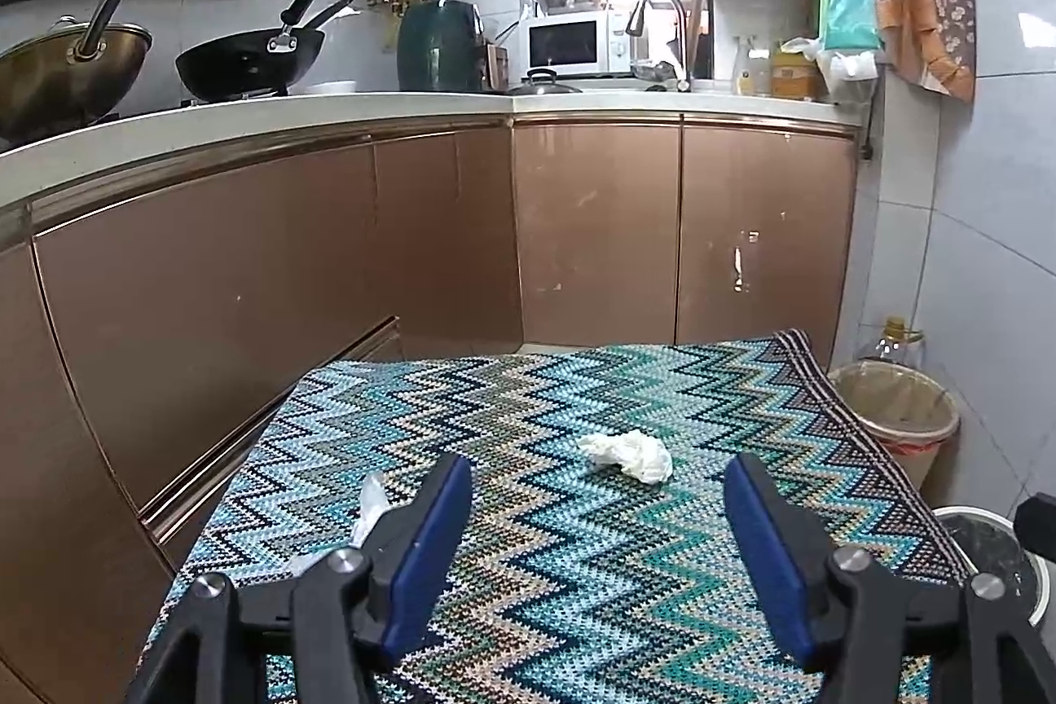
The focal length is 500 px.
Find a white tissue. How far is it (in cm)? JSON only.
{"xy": [639, 455], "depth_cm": 38.6}
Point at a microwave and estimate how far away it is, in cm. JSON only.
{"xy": [575, 43], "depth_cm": 158.8}
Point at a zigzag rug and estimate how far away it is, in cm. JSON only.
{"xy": [598, 679], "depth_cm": 22.7}
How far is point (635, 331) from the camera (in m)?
1.414
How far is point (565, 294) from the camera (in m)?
1.411
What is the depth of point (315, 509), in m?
0.337
